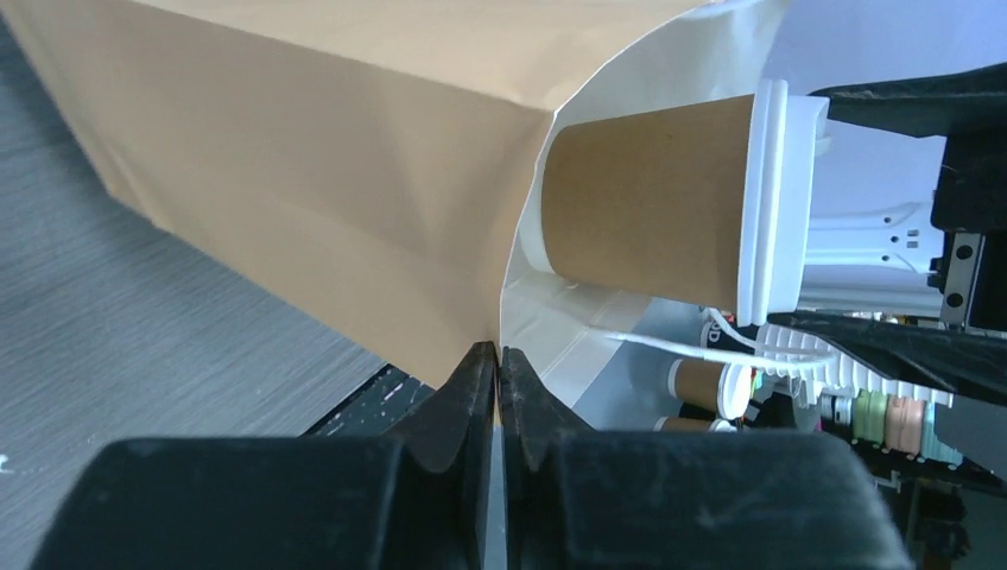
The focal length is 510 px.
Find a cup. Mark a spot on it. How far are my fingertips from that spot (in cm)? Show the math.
Where the fingertips would meet: pixel (494, 350), depth ~ 14.9 cm
Cup: pixel (711, 385), depth ~ 74.7 cm
Forward = object depth - fingertip depth = 74.7 - 14.9 = 59.8 cm
Right of the fingertips ~ 30.7 cm
Down from the fingertips ~ 12.4 cm
Distance = sqrt(forward**2 + right**2 + down**2) = sqrt(59.8**2 + 30.7**2 + 12.4**2) = 68.4 cm
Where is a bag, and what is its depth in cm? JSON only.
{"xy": [320, 133], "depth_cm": 13.3}
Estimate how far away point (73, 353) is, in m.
0.27
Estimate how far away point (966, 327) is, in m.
0.20
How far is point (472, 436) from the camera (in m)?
0.08
